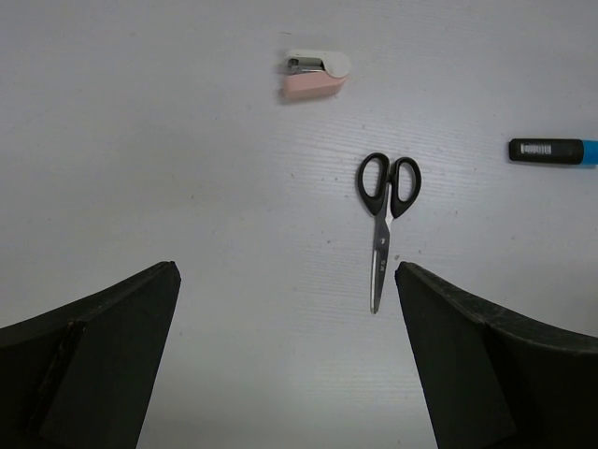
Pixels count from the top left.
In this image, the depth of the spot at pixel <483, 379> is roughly 82 millimetres.
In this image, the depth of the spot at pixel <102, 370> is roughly 94 millimetres.
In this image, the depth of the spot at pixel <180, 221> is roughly 342 millimetres.
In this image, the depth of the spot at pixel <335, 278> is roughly 354 millimetres.
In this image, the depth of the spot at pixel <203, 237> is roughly 343 millimetres.
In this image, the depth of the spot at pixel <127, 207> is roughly 338 millimetres.
